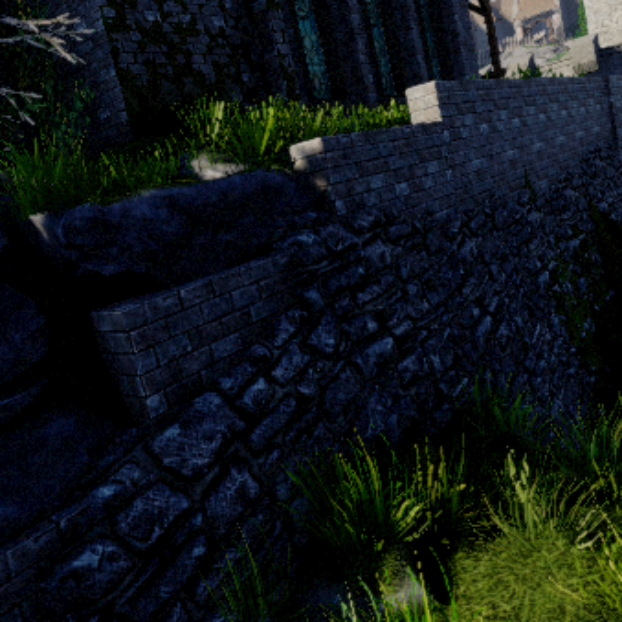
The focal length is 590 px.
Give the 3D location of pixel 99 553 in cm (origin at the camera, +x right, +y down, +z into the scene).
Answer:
(-150, 170, 431)

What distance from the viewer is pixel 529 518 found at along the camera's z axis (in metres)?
4.59

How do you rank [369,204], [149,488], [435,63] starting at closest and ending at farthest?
[149,488] → [369,204] → [435,63]

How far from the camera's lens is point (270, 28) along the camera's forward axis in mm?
12036

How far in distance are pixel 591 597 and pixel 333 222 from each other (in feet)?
14.2

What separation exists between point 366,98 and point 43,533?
1285 cm

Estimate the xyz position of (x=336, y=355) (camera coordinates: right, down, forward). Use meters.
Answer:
(0.27, 0.43, 6.12)

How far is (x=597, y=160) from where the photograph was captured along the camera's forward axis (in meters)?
14.6

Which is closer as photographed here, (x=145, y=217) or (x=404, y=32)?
(x=145, y=217)

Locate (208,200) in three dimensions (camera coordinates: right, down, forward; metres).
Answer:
(-1.03, -1.13, 5.83)

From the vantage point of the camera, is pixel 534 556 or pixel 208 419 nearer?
pixel 534 556

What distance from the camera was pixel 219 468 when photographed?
5.00 m

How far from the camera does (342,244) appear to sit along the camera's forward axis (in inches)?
262

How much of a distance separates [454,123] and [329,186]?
3.44 metres

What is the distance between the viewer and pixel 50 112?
10.6 metres

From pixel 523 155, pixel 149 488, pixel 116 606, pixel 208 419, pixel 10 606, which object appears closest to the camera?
pixel 10 606

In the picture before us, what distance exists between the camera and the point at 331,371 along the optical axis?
5.96 metres

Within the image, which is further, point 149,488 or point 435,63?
point 435,63

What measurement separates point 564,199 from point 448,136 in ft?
16.2

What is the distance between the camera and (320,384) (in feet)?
19.2

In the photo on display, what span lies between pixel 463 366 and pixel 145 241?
15.7 ft

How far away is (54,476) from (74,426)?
0.44m

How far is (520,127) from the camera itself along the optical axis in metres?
11.1
